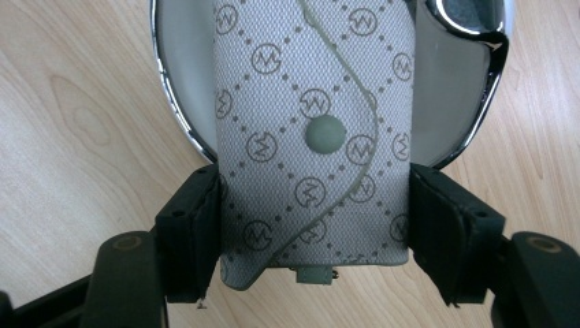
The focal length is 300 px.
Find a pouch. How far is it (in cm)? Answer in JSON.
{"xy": [311, 137], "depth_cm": 8.2}
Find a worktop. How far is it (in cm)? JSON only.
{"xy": [67, 137], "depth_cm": 17.1}
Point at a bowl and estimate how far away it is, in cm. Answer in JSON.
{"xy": [438, 103], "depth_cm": 12.7}
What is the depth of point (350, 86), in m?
0.080
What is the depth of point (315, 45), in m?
0.079
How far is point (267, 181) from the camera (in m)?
0.084
